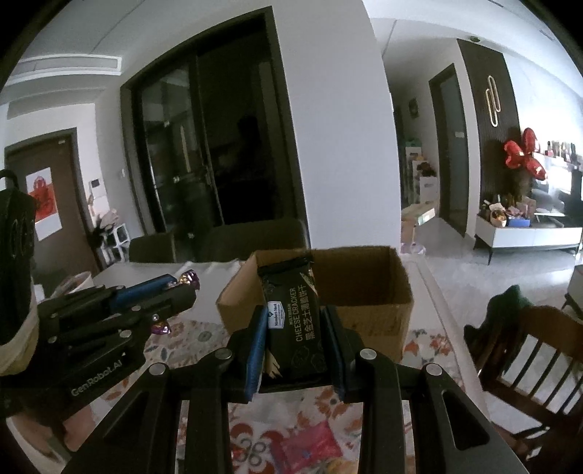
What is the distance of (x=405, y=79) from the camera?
102.04 inches

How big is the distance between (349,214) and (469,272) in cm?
131.5

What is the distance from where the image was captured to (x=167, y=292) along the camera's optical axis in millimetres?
130

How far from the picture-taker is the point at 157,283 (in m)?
0.145

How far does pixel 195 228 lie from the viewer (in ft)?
5.905

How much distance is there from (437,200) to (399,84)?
7.187 ft

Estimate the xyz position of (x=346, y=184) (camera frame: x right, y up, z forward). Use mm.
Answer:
(305, 397, 1278)

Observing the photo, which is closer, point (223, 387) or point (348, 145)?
point (223, 387)

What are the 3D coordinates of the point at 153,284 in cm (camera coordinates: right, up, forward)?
(-10.6, -2.5, 14.3)

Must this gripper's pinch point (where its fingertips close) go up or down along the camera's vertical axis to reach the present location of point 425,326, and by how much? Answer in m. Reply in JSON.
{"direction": "down", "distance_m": 0.101}

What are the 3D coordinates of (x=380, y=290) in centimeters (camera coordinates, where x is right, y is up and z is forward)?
(14.5, -6.6, 35.8)

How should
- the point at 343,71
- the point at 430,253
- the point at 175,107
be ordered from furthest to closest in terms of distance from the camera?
the point at 430,253
the point at 175,107
the point at 343,71

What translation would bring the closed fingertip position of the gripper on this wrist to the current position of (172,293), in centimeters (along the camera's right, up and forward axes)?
(-8.1, 0.9, 0.1)

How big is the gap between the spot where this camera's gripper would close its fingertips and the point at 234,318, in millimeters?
159

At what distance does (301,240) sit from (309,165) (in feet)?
2.453

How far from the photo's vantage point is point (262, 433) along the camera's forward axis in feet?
0.731

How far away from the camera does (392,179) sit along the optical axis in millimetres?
1203

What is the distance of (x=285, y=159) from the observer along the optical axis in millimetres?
1380

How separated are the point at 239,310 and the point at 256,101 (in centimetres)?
157.8

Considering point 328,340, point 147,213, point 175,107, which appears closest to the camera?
point 328,340

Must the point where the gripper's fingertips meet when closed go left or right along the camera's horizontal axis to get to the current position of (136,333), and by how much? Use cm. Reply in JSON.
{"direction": "left", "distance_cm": 7.5}

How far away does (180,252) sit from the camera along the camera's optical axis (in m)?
1.944

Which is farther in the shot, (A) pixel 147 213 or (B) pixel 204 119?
(A) pixel 147 213

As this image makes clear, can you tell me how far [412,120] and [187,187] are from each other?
3866mm

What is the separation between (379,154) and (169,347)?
132.0cm

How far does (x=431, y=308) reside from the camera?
0.383 metres

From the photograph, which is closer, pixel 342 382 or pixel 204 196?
pixel 342 382
